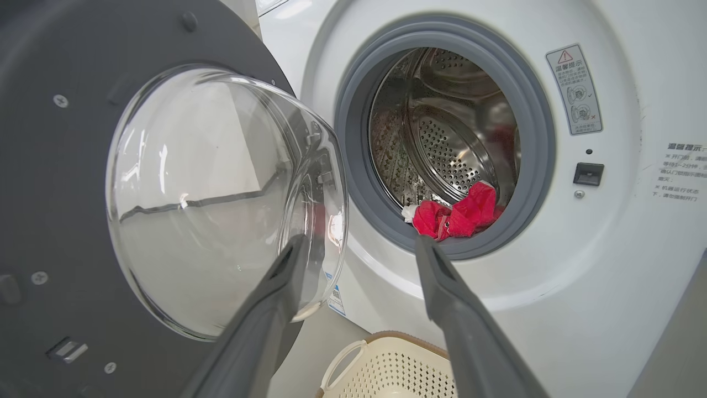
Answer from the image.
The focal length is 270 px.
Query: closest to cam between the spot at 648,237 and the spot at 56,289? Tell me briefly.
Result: The spot at 56,289 is closest.
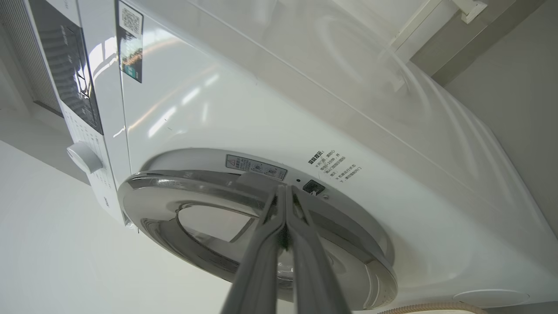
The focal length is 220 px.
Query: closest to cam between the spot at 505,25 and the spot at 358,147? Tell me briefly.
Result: The spot at 358,147 is closest.
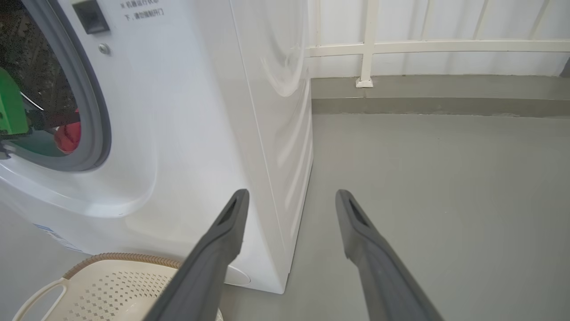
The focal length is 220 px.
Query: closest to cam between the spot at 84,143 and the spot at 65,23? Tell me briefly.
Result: The spot at 65,23 is closest.
